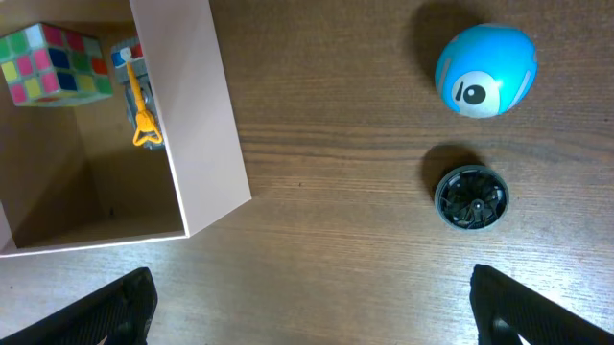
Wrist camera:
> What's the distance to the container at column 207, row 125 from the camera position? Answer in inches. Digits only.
9.5
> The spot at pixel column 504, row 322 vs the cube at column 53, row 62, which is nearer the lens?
spot at pixel column 504, row 322
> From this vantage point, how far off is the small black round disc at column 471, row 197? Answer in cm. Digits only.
23.0
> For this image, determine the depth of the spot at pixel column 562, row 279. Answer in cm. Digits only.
25.0
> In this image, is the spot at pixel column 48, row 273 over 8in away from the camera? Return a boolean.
True
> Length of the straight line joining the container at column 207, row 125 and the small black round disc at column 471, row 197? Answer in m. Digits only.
0.207
